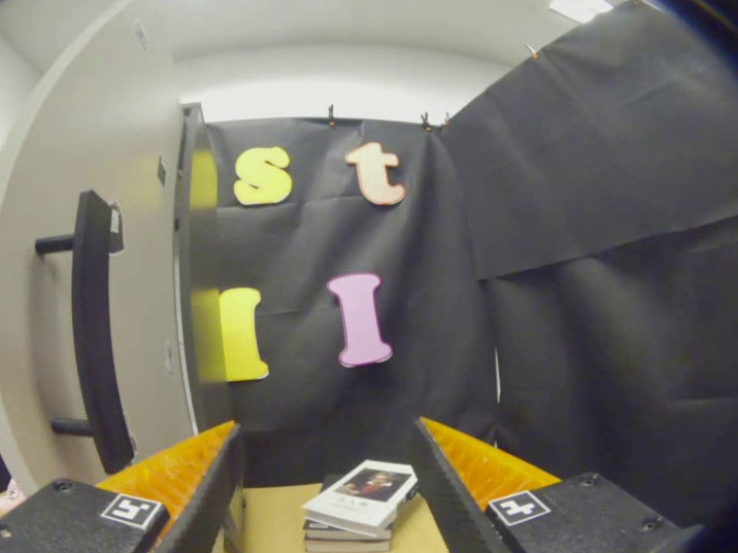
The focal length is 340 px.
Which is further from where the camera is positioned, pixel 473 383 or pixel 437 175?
pixel 437 175

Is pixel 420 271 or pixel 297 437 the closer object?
pixel 297 437

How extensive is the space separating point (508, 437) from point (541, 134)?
3.447 feet

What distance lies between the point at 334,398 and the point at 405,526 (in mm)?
490

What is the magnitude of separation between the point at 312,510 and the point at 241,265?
774 millimetres

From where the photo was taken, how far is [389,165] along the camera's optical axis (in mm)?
1133

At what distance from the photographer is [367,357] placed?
3.094 feet

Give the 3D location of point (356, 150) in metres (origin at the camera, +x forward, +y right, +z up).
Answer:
(1.132, -0.034, 0.521)

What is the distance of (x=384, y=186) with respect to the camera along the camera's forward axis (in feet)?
3.61

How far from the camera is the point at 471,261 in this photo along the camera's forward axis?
1.06 metres

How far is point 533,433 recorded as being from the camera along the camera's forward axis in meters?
0.81

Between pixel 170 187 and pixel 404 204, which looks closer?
pixel 170 187

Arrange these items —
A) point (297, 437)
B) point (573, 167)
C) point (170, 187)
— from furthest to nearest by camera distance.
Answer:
point (297, 437) > point (573, 167) > point (170, 187)

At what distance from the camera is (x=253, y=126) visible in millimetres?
1089

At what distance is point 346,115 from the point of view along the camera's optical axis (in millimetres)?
1204

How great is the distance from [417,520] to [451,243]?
0.91 metres

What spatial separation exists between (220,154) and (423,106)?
88.4 centimetres

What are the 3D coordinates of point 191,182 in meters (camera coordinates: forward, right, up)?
(0.441, -0.268, 0.171)

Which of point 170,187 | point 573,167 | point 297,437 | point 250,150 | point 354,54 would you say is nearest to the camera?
point 170,187

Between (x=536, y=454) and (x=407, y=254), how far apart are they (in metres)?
0.83

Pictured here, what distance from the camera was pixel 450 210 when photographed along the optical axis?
3.620ft

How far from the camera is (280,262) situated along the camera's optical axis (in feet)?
3.24

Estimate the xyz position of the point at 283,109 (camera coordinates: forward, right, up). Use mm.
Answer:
(1162, -316, 781)
